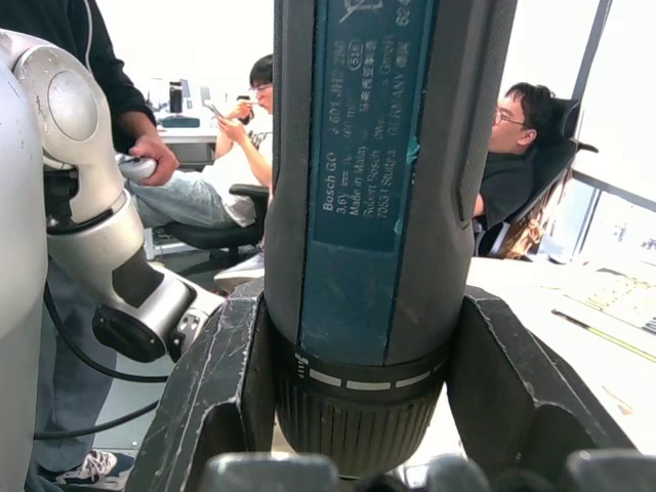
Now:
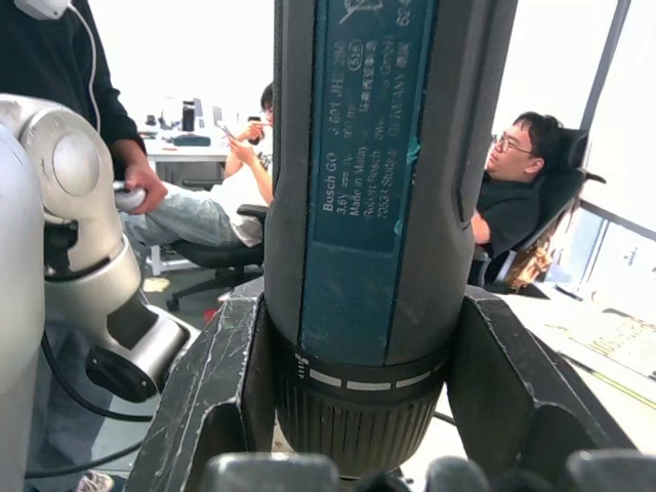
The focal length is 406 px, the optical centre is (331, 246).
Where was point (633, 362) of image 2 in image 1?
[627, 315]
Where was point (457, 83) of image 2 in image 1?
on the gripper
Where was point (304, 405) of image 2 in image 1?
on the gripper
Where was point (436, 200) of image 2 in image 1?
on the gripper
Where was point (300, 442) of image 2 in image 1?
on the gripper
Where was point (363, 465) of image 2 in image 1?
on the gripper
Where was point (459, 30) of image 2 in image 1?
on the gripper
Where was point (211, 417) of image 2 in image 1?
on the gripper
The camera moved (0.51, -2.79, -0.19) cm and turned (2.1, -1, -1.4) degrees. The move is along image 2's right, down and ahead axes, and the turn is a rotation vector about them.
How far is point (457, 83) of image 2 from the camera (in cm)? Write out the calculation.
Same point in image 1: it moves with the camera, so can't triangulate
Depth by eye ≈ 5.7 cm
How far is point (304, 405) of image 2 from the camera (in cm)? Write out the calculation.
Same point in image 1: it moves with the camera, so can't triangulate
Depth by eye ≈ 7.9 cm
